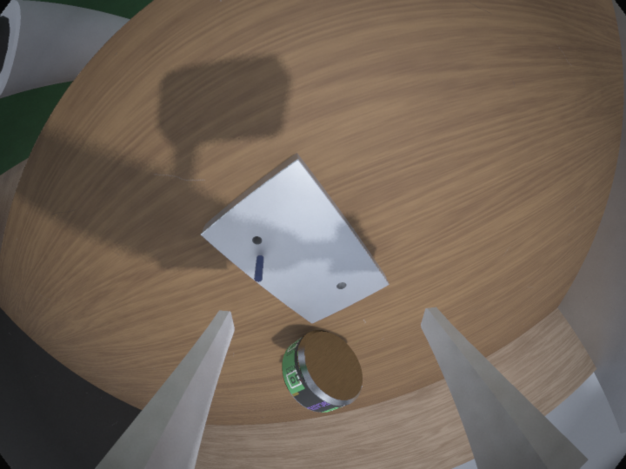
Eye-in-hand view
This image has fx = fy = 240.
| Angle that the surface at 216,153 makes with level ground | 0 degrees |
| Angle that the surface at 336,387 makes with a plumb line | 0 degrees |
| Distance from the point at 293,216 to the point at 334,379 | 15.5 cm |
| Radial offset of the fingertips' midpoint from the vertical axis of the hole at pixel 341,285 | 3.4 cm |
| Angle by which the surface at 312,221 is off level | 0 degrees |
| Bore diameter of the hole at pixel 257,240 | 0.7 cm |
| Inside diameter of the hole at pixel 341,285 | 0.8 cm |
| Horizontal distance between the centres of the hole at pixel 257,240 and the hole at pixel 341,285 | 7.6 cm |
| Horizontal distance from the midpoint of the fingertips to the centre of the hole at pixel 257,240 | 4.5 cm |
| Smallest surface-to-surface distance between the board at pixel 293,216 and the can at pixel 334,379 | 1.7 cm |
